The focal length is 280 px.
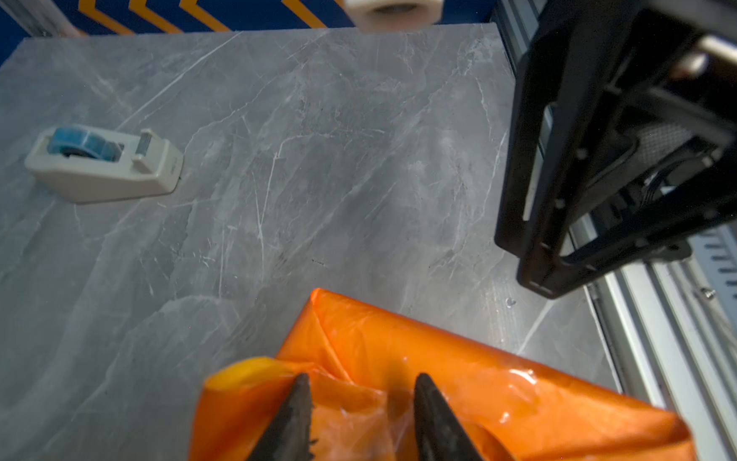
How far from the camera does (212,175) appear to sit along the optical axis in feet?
1.003

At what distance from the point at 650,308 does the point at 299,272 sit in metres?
0.306

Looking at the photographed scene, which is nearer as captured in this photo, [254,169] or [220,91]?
[254,169]

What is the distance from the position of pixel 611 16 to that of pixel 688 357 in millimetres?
289

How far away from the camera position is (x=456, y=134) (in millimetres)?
326

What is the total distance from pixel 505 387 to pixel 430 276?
0.526 feet

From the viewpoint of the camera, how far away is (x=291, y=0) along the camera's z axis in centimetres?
44.0

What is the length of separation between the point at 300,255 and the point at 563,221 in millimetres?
217

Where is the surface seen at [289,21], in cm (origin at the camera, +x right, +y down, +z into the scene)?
(-13.1, -32.4, 46.4)

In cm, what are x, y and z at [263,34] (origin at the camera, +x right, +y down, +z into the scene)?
(-15.3, -26.8, 40.7)

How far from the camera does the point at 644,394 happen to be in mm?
220

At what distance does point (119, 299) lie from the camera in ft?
0.823

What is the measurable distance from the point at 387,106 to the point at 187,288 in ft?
0.929

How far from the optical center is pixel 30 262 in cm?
26.7

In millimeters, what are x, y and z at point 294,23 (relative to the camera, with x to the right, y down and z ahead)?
(-125, -324, 468)

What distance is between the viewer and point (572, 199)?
0.292 feet

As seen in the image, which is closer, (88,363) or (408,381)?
(408,381)

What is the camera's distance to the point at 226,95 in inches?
14.03

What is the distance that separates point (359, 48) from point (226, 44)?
0.191 metres

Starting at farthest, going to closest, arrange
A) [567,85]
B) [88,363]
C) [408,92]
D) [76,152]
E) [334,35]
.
1. [334,35]
2. [408,92]
3. [76,152]
4. [88,363]
5. [567,85]

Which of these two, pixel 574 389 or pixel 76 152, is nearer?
pixel 574 389

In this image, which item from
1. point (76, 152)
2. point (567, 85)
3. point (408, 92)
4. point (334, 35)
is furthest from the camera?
point (334, 35)

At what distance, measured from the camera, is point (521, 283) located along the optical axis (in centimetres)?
11.0
